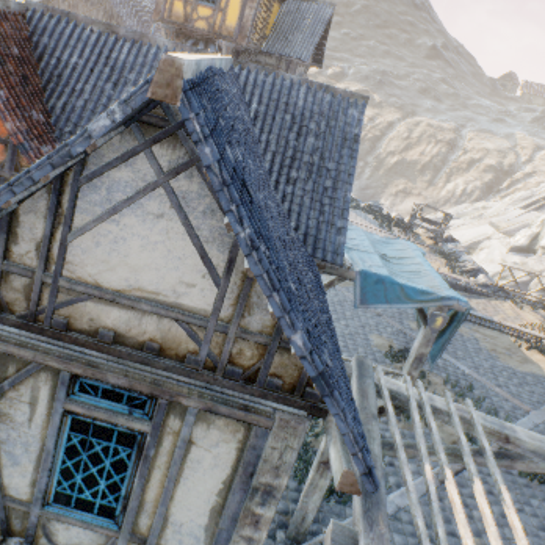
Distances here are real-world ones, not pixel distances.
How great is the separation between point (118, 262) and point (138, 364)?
1.10 m

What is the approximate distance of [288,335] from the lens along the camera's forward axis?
168 inches

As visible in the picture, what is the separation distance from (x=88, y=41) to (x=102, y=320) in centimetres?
751

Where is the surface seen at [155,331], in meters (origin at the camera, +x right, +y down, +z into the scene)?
(-1.19, 0.56, 5.09)

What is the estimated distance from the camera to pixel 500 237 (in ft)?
168

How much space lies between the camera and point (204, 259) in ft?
15.6

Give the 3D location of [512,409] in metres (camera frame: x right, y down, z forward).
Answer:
(6.03, 3.32, 14.38)

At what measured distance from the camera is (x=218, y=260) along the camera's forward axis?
4.80m

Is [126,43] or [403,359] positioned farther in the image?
[403,359]

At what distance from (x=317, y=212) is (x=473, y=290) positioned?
14696mm

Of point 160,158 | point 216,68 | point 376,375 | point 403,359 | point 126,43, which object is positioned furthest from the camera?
point 403,359

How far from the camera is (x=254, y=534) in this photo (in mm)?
5871

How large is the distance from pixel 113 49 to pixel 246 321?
7.74 metres

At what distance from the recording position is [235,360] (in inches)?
207

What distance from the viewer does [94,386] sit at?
5085 mm

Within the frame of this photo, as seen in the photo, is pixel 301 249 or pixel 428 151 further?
pixel 428 151

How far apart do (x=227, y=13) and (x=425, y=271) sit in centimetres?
1305

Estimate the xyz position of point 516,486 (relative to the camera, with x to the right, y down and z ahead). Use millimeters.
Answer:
(4782, 4131, 11555)

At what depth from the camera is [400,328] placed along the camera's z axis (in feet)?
54.4

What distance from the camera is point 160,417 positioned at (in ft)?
17.1

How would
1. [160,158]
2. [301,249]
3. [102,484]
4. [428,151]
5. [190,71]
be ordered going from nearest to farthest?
[190,71], [160,158], [102,484], [301,249], [428,151]

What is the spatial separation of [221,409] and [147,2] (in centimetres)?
3666
